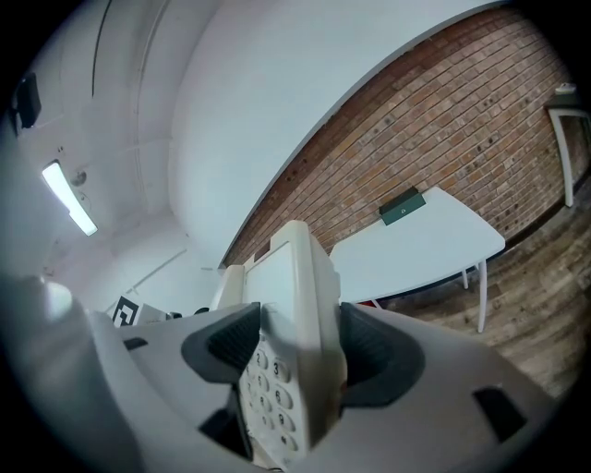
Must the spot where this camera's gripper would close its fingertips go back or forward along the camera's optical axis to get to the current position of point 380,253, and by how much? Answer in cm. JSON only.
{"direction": "forward", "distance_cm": 48.4}

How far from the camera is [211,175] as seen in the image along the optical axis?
1220mm

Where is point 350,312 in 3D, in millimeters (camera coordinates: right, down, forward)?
(33, 47, 77)

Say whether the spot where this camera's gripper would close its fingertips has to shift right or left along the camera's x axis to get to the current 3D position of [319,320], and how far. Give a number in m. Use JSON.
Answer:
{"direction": "right", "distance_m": 0.019}

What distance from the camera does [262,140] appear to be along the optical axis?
80.8 centimetres

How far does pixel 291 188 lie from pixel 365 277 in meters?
0.83

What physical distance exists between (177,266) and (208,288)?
0.72 metres

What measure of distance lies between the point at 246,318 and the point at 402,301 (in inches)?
55.50

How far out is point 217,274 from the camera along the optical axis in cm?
250.4

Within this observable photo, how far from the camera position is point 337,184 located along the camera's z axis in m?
0.88

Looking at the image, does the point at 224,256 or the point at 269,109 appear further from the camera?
the point at 224,256

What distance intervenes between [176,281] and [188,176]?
1.86m

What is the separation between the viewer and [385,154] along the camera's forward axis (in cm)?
65.7

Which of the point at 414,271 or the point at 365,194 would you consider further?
the point at 365,194

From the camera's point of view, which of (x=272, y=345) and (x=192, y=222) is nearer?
(x=272, y=345)

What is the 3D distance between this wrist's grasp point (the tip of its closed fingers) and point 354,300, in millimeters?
484

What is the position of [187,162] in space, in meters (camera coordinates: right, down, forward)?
(-1.336, -0.911, 1.329)

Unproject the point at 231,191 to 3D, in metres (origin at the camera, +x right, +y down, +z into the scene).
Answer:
(-0.612, -0.417, 1.191)

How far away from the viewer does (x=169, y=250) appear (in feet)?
7.06

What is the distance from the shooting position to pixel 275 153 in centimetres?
82.1

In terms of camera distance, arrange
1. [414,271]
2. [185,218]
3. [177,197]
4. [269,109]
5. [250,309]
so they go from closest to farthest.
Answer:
[250,309] < [414,271] < [269,109] < [177,197] < [185,218]

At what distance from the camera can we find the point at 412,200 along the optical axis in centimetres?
58.5

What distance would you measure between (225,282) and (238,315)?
0.07 m

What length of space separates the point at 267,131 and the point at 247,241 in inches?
51.23

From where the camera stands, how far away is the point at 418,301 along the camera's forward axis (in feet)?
2.84

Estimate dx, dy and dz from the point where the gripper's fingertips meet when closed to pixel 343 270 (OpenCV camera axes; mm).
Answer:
(263, 132, 629)

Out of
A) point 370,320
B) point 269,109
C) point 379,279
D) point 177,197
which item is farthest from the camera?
point 177,197
